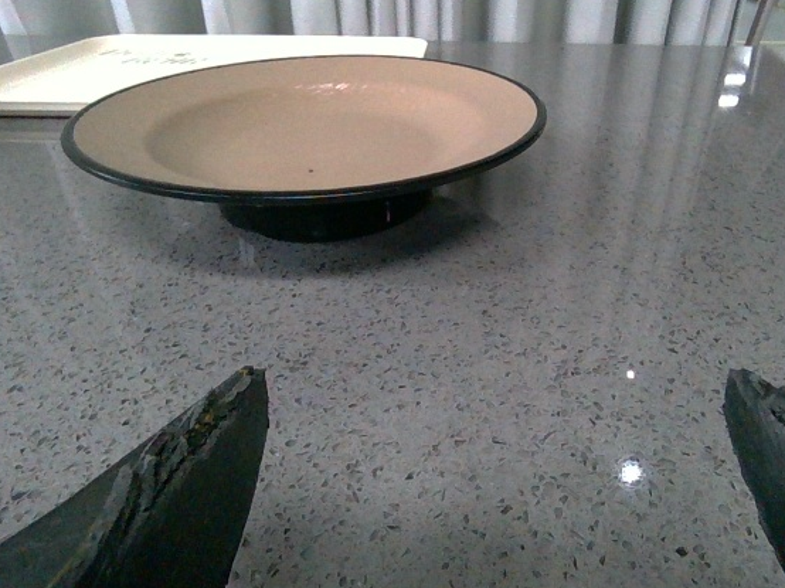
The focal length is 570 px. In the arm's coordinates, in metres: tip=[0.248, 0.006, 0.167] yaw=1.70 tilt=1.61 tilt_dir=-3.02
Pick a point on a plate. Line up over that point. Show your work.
Plate: pixel (316, 131)
Going straight down, the gripper lands at: (480, 573)
Error right in the picture: about -0.081 m
Error up in the picture: about 0.253 m
Picture right, in the arm's axes = (cos(yaw), sin(yaw)) = (cos(1.70), sin(1.70)) = (-0.129, 0.992)
Picture up, in the arm's axes = (-sin(yaw), cos(yaw)) = (-0.992, -0.129)
Move = error right * picture right + error up * picture up = -0.081 * (-0.129, 0.992) + 0.253 * (-0.992, -0.129) = (-0.241, -0.113) m
Target = tip + move = (0.248, 0.006) + (-0.241, -0.113) = (0.007, -0.107) m
Distance to move = sqrt((-0.241)^2 + (-0.113)^2) = 0.266 m
Already lined up (within 0.02 m)? 0.266 >= 0.02, so no
